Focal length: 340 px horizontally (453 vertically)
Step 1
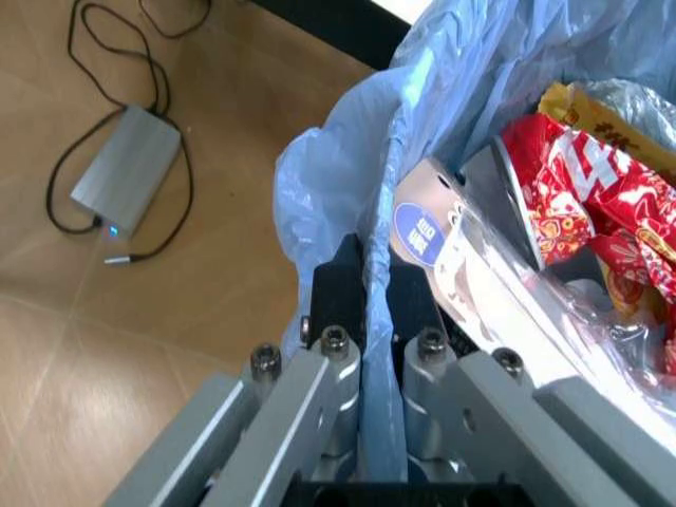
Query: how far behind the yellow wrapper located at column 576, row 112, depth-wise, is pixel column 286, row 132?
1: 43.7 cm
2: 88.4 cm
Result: 2: 88.4 cm
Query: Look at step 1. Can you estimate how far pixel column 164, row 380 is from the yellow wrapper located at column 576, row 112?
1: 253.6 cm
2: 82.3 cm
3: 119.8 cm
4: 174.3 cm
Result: 2: 82.3 cm
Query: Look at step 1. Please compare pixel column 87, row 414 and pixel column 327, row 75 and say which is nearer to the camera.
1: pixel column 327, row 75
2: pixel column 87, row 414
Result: 2: pixel column 87, row 414
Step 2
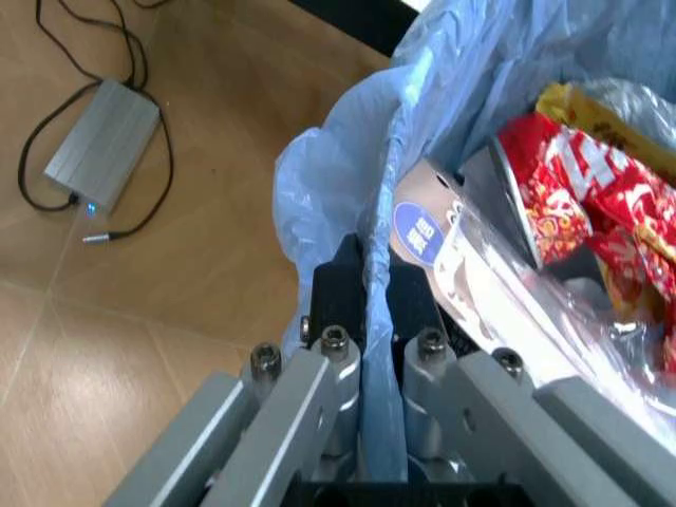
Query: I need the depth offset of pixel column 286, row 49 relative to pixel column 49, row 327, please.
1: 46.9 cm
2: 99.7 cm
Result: 1: 46.9 cm
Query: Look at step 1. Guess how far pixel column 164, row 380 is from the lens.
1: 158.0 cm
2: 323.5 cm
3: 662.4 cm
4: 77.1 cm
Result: 4: 77.1 cm
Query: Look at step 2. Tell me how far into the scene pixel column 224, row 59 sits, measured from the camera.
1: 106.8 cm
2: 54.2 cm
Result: 1: 106.8 cm
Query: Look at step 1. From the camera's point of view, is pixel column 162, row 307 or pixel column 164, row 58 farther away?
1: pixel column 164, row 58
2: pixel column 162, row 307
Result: 1: pixel column 164, row 58
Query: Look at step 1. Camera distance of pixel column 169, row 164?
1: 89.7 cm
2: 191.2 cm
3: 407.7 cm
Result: 1: 89.7 cm
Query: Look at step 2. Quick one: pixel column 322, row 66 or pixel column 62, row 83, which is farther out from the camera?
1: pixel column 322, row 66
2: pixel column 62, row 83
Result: 1: pixel column 322, row 66
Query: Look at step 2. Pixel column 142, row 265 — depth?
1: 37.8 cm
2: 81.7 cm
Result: 2: 81.7 cm
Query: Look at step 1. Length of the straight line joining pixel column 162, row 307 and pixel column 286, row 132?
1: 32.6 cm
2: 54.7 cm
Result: 2: 54.7 cm
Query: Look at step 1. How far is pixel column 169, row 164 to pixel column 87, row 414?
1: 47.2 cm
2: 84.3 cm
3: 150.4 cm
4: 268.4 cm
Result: 1: 47.2 cm
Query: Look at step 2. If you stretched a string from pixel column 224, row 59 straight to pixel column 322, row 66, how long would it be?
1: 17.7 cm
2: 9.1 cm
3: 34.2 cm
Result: 3: 34.2 cm
